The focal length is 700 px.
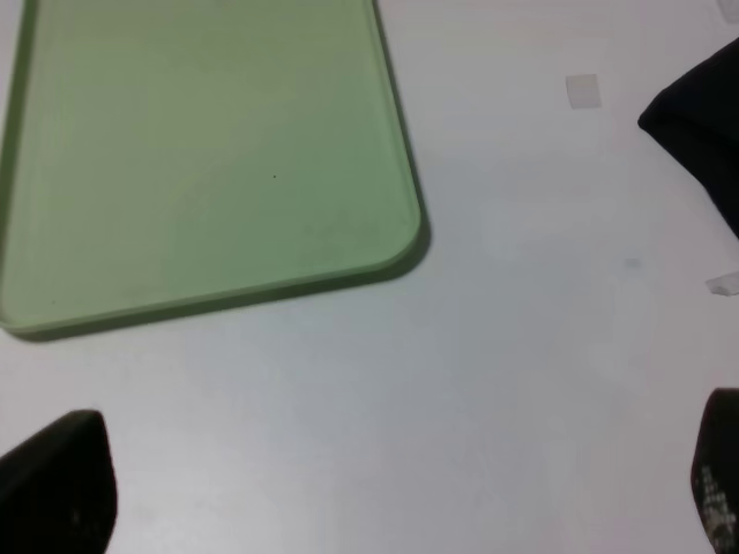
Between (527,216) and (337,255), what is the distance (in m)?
0.118

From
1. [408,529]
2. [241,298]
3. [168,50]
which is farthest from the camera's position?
[168,50]

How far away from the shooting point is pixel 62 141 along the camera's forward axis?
0.495 meters

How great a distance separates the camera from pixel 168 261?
0.436 metres

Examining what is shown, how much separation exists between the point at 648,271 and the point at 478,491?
0.522ft

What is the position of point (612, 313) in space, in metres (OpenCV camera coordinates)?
(0.135, 0.022, 0.390)

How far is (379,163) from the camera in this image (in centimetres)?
45.9

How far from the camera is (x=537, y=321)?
39.2 cm

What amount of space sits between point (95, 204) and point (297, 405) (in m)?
0.201

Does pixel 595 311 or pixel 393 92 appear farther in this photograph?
pixel 393 92

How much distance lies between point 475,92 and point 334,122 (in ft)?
0.323

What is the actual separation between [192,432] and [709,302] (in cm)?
29.0

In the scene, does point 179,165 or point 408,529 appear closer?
point 408,529

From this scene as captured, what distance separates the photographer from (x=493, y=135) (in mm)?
461

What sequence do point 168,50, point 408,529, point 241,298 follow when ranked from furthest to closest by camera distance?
point 168,50
point 241,298
point 408,529

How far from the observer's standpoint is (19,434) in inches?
15.37

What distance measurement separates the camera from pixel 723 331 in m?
0.378

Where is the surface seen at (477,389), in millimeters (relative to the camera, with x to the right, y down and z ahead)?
(58, 62, 376)

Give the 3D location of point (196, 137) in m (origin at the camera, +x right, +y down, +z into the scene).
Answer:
(-0.118, -0.093, 0.485)

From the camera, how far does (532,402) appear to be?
369 millimetres

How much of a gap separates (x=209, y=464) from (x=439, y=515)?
0.400ft

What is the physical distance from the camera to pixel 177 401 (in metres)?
0.390

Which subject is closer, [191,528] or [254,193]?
[191,528]
